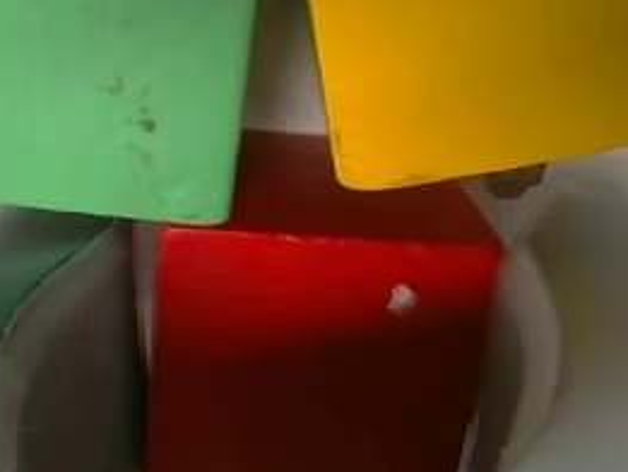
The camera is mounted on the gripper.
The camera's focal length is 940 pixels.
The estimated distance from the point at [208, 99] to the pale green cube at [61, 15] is 1.7 cm.
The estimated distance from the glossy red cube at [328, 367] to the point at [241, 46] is 4.1 cm.
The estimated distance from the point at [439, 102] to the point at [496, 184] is 5.0 cm.
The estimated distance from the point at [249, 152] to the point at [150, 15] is 4.1 cm.
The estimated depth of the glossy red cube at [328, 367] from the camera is 11.5 cm.
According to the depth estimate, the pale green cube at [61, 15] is 9.3 cm from the camera.
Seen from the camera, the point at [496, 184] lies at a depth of 15.1 cm.
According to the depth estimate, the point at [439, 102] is 10.3 cm from the camera.
